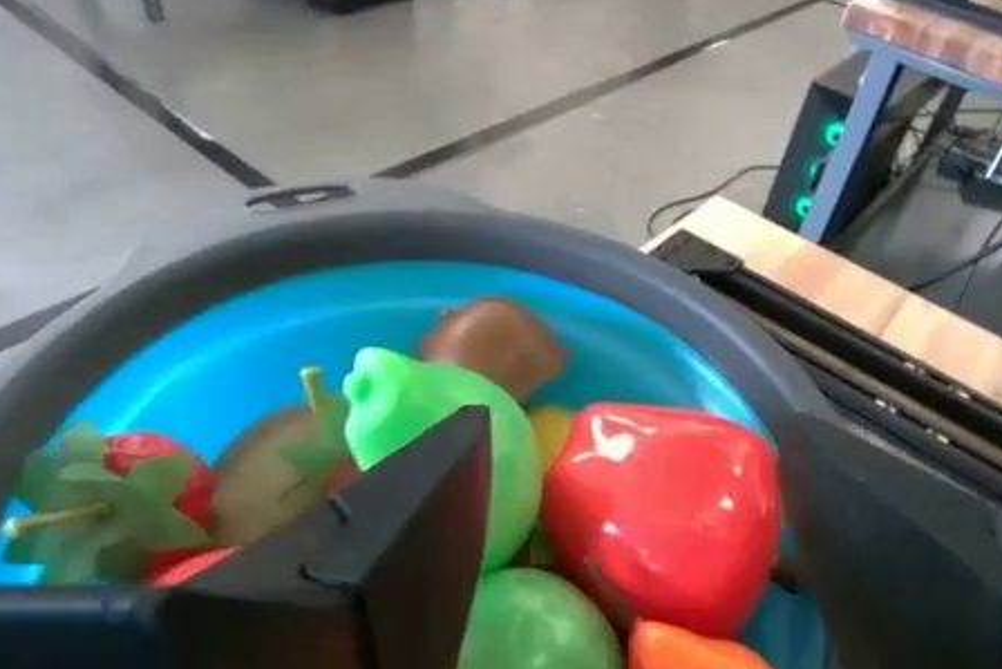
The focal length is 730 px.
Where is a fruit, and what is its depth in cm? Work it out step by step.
Pixel: (660, 506)
Opposite edges: (547, 482), (779, 542)
Apparent span = sqrt((779 - 547)**2 + (542 - 482)**2) = 240 px
True span ~ 5.4 cm
Distance from the camera = focal length * true span / apparent span = 730 * 5.4 / 240 = 16.4 cm
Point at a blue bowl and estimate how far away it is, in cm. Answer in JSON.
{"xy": [455, 256], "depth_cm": 22.8}
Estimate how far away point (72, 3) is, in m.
2.781
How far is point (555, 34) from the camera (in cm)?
324.8
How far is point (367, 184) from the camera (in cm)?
24.0
